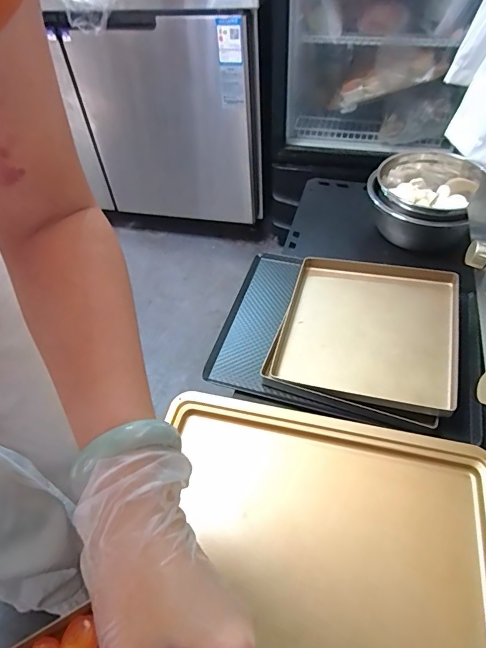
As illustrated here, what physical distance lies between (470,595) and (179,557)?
0.501 m

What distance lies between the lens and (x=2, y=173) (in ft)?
0.761

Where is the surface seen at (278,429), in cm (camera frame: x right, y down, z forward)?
(5.5, 16.3, 65.2)

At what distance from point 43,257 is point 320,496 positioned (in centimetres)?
51.0

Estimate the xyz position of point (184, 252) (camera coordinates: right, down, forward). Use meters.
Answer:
(-0.231, -0.283, 1.676)

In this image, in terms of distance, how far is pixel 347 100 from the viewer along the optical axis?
4.261 ft

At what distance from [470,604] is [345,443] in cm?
23.6

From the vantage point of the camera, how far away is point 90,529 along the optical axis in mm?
193

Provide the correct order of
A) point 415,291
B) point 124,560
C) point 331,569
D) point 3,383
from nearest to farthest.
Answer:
point 124,560 < point 3,383 < point 331,569 < point 415,291

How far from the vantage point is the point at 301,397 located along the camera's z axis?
700 millimetres

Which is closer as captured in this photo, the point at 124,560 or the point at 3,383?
the point at 124,560

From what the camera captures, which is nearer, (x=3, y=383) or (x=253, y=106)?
(x=3, y=383)

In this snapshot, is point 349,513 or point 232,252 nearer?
point 349,513

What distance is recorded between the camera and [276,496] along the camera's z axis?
0.609 metres

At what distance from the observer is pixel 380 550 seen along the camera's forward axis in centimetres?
56.5

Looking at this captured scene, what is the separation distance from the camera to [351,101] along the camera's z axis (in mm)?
1293

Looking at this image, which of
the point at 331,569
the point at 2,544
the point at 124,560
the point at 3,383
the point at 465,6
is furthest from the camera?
the point at 465,6

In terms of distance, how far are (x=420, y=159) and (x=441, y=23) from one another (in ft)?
1.630

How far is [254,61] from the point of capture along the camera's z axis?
1188mm

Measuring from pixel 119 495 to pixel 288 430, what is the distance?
47.6cm

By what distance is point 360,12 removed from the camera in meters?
1.236

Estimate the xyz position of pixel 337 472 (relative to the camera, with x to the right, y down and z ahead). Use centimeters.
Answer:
(13.9, 21.9, 62.3)

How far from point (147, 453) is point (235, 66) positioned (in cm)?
124.4
